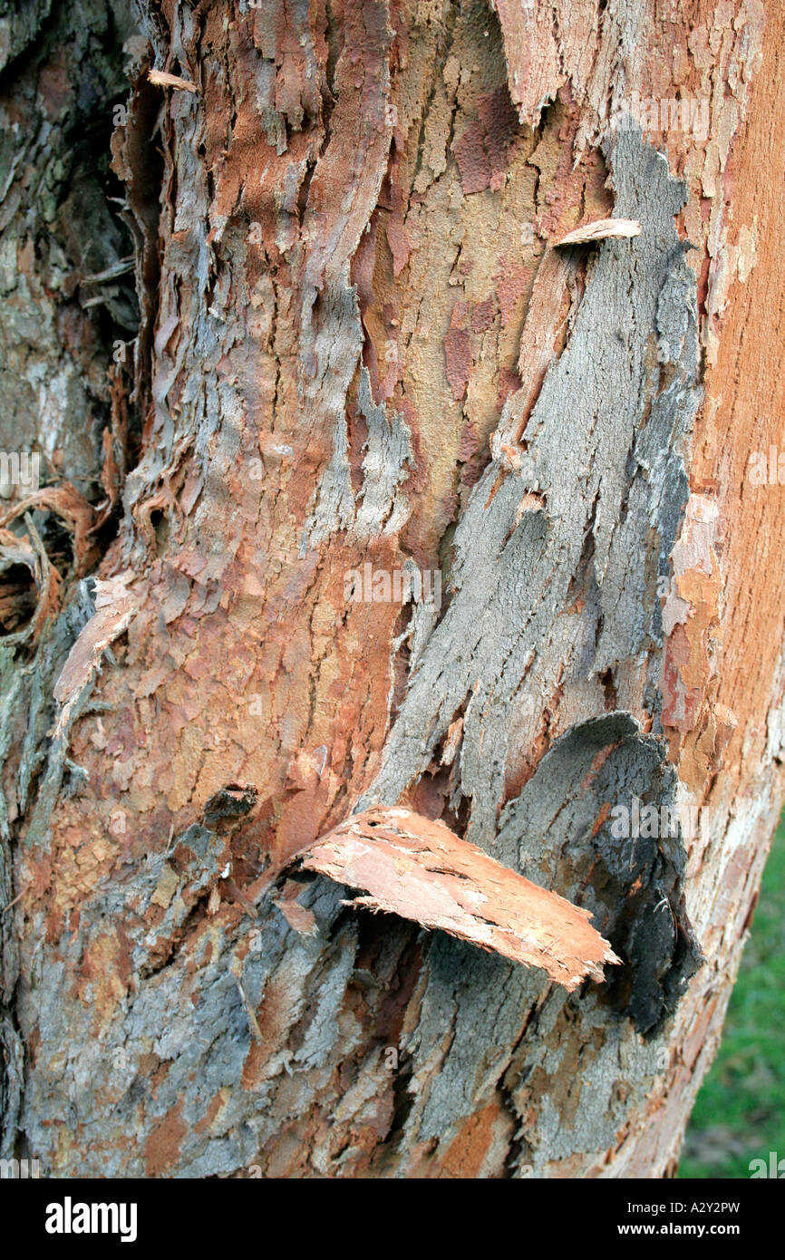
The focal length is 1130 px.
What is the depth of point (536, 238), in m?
0.63
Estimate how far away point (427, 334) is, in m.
0.64
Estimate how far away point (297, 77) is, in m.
0.61
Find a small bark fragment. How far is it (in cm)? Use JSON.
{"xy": [459, 894], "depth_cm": 60.5}
